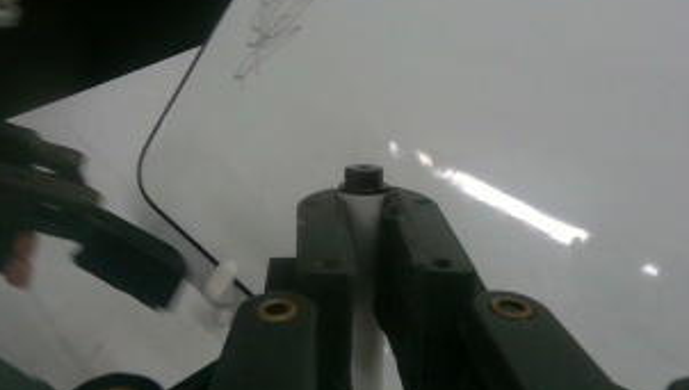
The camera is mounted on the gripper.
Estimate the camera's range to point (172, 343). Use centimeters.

Maybe 26.7 centimeters.

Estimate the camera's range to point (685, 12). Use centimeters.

Maybe 19.5 centimeters.

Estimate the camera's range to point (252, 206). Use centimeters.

Maybe 27.1 centimeters.

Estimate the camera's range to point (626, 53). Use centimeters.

Maybe 20.1 centimeters.

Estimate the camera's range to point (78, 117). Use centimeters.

Maybe 44.4 centimeters.

